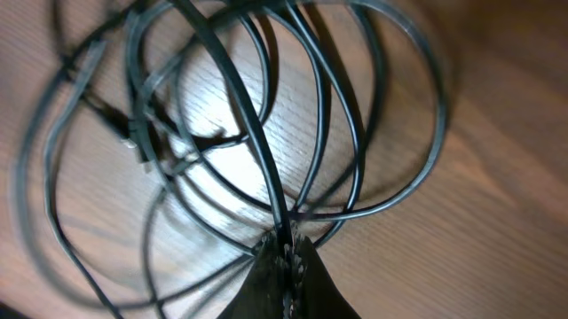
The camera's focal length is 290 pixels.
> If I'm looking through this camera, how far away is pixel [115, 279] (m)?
Approximately 0.251 m
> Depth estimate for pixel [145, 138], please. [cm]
Approximately 18.0 cm
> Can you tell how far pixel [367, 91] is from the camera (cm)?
Approximately 14.2 cm
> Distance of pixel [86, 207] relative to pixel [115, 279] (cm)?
Approximately 7.6 cm
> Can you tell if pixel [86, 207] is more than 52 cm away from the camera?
No
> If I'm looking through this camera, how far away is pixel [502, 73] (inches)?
Approximately 5.0 in
